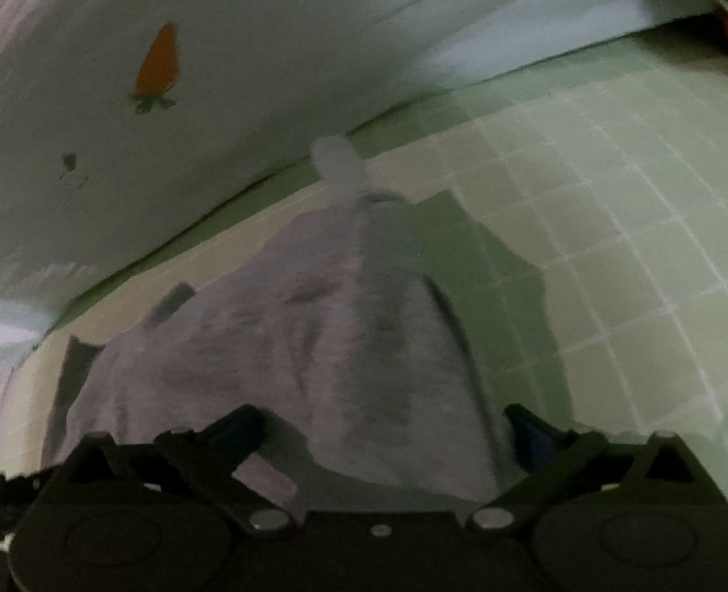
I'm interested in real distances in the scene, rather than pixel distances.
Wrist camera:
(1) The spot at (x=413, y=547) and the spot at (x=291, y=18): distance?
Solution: ~27.7 cm.
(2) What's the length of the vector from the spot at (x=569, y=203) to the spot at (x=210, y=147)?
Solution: ~27.5 cm.
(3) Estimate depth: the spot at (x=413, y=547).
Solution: ~4.7 cm.
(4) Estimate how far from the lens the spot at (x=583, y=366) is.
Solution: ~15.1 cm.
